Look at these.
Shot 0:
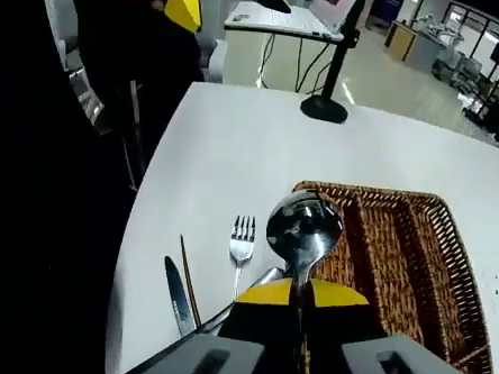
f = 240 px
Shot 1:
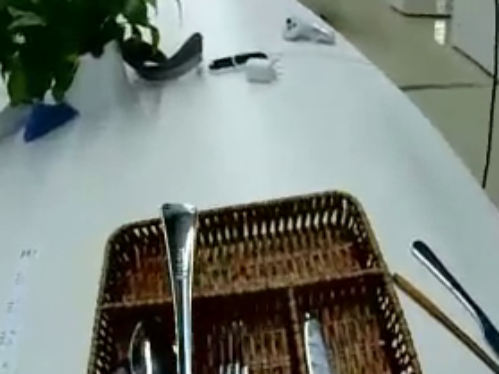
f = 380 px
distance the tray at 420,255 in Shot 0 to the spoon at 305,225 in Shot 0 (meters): 0.22
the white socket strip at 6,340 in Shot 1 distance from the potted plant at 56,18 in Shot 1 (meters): 0.47
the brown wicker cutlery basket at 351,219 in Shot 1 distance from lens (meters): 0.37
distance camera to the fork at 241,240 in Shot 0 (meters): 0.29
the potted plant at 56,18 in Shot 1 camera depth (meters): 0.50
